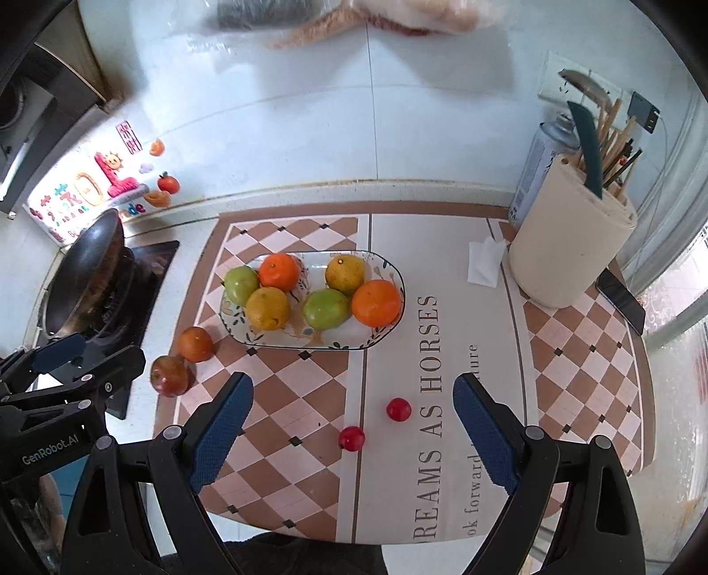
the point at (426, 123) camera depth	14 in
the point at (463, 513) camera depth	10 in
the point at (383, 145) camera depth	16 in
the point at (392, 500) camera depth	11 in
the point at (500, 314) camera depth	15 in
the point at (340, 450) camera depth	12 in
